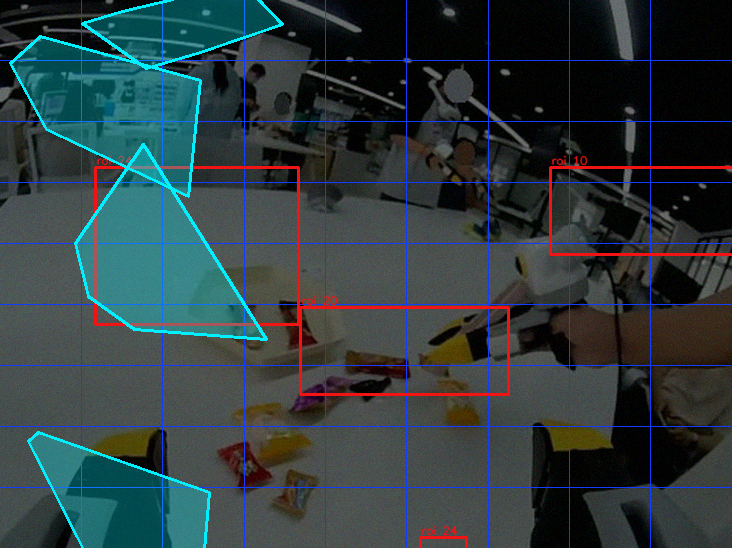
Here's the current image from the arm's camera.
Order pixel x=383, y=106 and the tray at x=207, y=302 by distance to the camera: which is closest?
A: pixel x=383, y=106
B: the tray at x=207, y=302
B: the tray at x=207, y=302
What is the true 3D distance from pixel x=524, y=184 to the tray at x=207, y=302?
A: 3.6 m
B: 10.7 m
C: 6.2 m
C: 6.2 m
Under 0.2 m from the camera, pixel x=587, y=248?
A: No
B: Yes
A: No
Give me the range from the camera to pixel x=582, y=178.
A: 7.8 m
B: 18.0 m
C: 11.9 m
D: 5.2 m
D: 5.2 m
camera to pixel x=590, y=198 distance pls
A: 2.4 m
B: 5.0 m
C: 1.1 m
B: 5.0 m
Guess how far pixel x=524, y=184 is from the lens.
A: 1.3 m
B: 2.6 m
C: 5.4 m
C: 5.4 m
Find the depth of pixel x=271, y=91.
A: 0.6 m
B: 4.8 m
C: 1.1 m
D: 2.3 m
B: 4.8 m
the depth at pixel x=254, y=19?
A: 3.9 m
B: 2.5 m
A: 3.9 m
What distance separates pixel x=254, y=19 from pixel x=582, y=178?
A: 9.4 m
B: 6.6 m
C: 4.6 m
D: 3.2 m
B: 6.6 m
